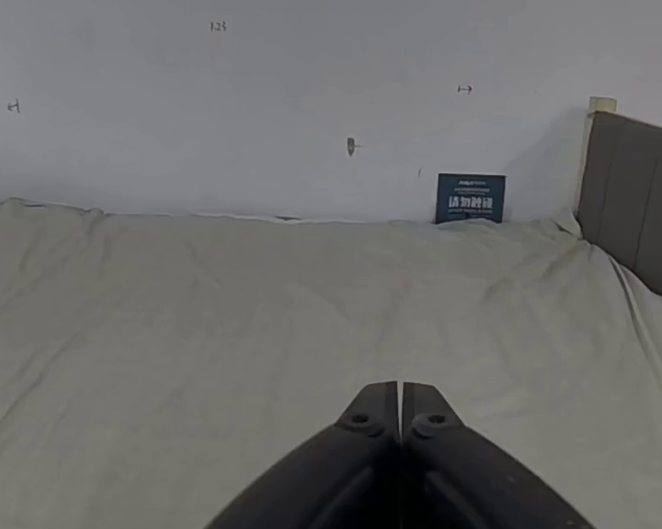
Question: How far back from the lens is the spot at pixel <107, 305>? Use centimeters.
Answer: 75.5

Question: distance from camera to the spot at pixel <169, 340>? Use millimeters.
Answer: 682

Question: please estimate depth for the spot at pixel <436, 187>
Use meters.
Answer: 1.187

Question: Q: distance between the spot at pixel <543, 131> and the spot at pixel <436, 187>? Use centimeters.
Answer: 31.2

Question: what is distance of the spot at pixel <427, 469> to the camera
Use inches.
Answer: 3.3

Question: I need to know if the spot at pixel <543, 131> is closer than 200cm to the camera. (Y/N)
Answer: Y

